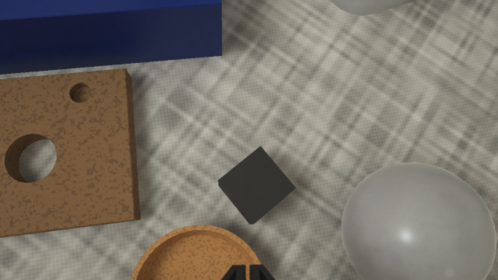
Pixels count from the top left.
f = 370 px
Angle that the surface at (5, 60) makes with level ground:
90 deg
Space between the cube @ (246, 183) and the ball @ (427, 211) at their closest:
2.6 cm
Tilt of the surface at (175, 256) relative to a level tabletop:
0 deg
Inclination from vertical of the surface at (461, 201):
67 deg
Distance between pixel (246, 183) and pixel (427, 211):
8.2 cm
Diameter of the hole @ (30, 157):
2.6 cm
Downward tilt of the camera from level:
76 deg
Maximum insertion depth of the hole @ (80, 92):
0.6 cm
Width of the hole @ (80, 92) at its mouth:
1.1 cm
